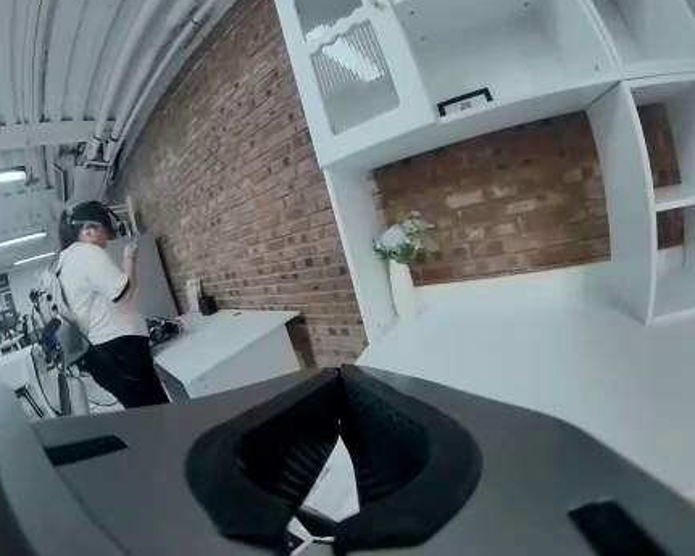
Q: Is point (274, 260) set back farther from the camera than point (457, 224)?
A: Yep.
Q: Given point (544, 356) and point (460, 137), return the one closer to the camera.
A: Looks like point (544, 356).
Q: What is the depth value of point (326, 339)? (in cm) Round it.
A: Depth: 120 centimetres.
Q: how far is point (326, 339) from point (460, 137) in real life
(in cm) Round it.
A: Looks like 102 centimetres.
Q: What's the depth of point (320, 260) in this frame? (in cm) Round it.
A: Depth: 106 centimetres.
